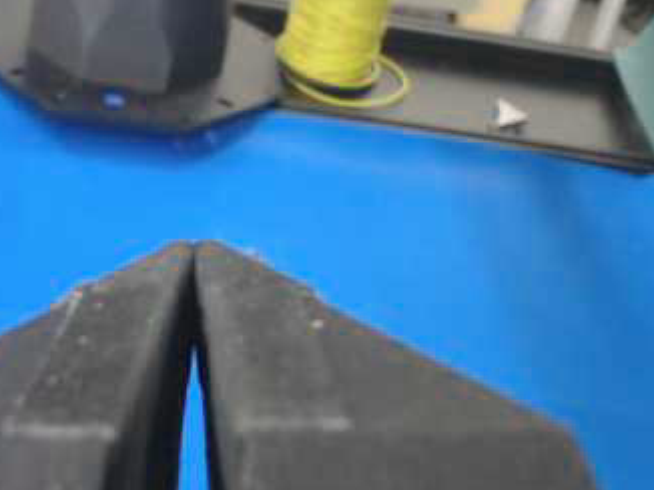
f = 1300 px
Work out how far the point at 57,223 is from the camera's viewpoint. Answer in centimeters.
66.5
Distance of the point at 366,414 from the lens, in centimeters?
10.2
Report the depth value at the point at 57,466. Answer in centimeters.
8.5
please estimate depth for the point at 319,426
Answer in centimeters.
9.6
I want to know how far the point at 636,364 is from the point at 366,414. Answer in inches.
23.5
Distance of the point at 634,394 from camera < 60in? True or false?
True
